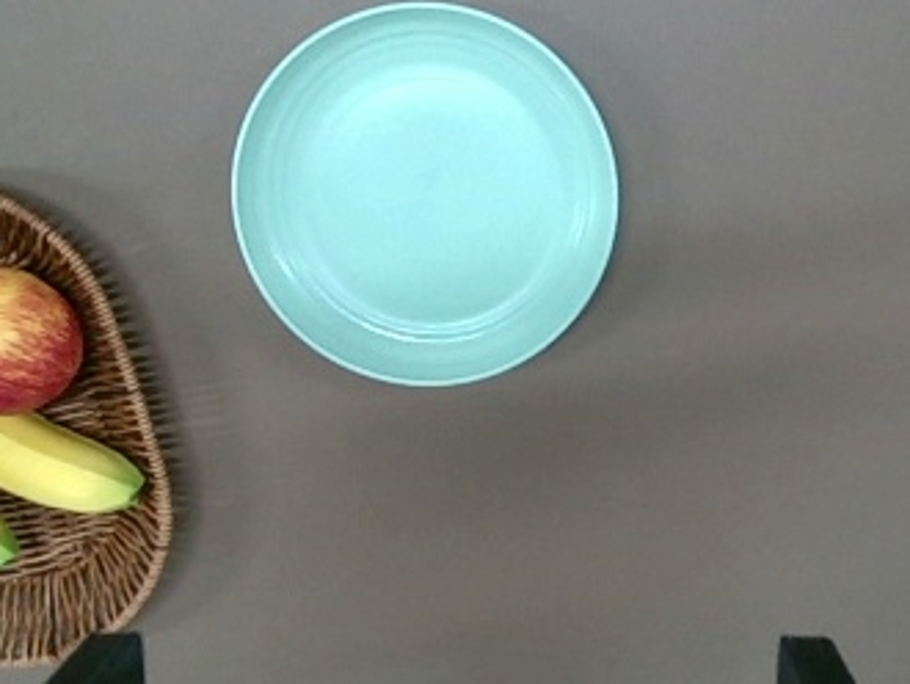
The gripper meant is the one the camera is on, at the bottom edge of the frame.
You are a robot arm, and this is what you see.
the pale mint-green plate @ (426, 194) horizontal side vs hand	left
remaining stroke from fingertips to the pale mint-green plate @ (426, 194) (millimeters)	407
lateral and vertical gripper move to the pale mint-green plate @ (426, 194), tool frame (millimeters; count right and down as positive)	-47, -59
